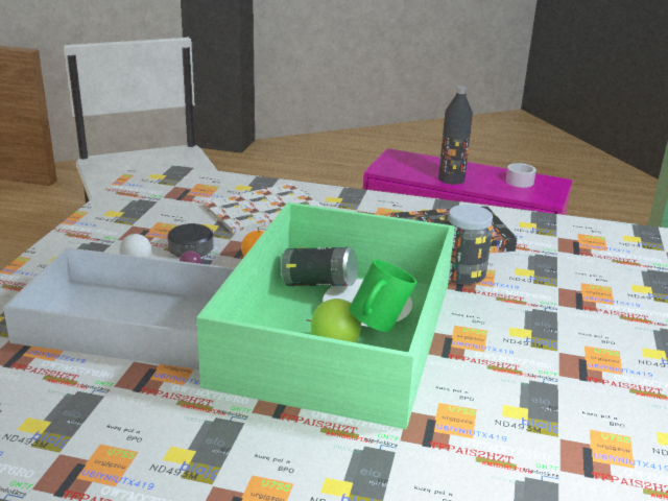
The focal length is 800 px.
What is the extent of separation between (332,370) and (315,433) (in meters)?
0.088

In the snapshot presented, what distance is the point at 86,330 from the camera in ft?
3.888

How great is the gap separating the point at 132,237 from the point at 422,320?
0.597 metres

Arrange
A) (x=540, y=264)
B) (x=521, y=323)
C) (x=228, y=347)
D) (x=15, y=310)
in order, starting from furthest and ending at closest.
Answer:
(x=540, y=264) → (x=521, y=323) → (x=15, y=310) → (x=228, y=347)

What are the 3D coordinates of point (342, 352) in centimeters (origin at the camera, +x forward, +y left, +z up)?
(104.7, -1.2, -13.4)

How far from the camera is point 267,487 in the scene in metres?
0.974

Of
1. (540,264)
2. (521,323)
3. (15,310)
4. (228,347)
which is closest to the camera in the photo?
(228,347)

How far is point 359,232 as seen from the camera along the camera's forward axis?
1.409 metres

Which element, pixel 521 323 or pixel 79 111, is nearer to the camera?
pixel 521 323

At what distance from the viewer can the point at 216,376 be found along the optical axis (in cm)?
112.4

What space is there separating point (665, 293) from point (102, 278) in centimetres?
99.3

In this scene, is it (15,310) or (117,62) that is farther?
(117,62)

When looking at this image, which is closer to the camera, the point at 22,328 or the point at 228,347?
the point at 228,347

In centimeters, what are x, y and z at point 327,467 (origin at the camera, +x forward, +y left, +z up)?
(101.0, 0.9, -27.5)

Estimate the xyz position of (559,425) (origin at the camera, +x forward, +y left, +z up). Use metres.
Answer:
(1.096, -0.311, -0.241)

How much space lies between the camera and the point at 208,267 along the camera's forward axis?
1325mm

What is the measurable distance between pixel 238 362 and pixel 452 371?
32.6 centimetres

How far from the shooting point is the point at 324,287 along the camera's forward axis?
54.98 inches

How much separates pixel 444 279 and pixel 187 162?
5.419ft

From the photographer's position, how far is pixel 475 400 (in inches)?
44.80

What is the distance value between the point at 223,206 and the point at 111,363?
0.553 m

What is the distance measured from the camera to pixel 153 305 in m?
1.327

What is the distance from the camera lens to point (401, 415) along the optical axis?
1069 mm
